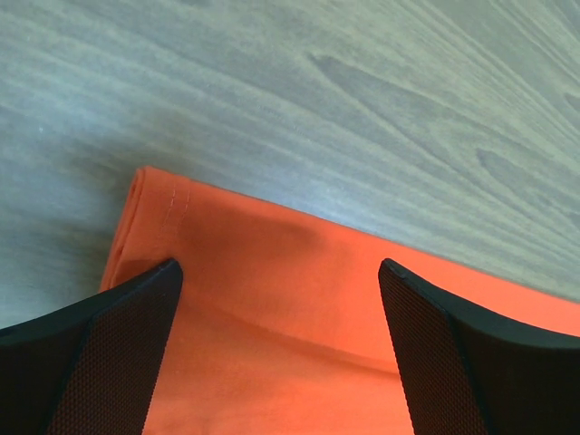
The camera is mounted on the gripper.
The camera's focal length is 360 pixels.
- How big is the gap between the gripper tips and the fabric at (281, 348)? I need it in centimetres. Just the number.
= 5.3
